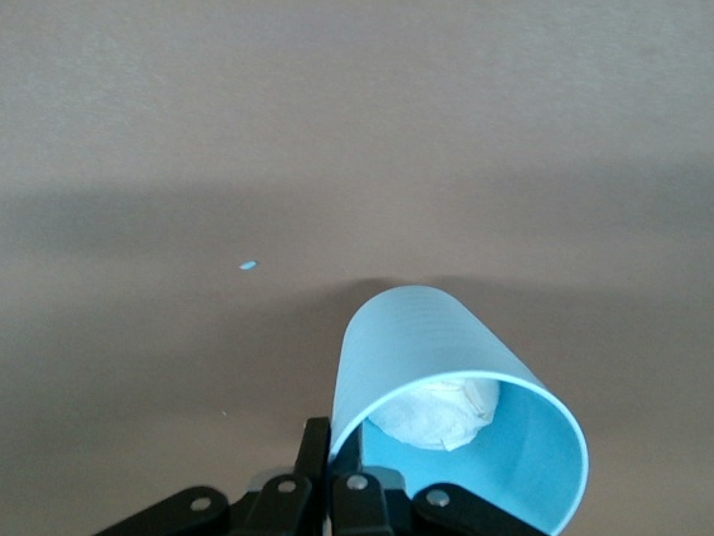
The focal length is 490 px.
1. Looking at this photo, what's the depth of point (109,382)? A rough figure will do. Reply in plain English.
24 cm from the camera.
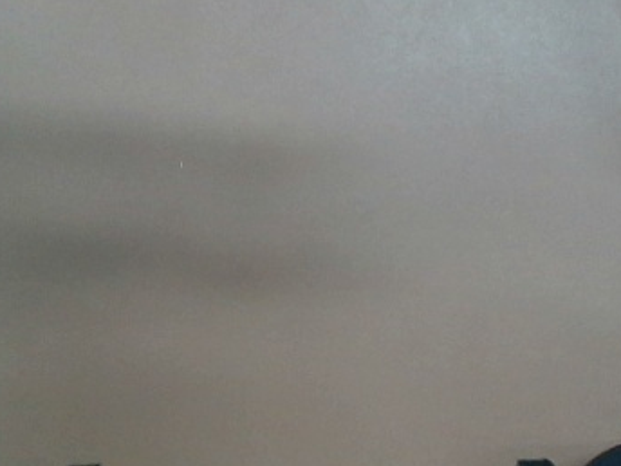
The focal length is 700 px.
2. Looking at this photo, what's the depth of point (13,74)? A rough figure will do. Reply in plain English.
54 cm from the camera.
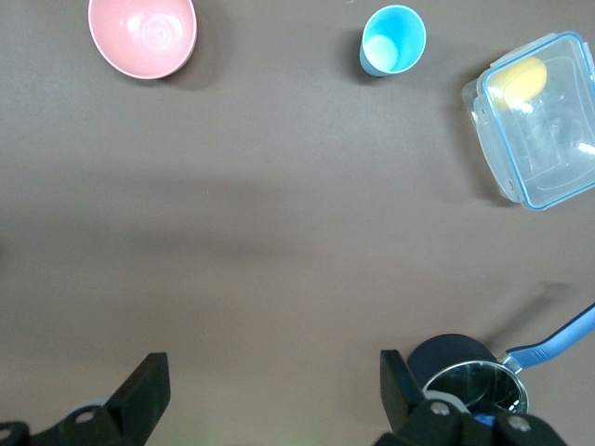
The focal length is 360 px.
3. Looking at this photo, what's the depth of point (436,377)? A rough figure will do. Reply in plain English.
52 cm from the camera.
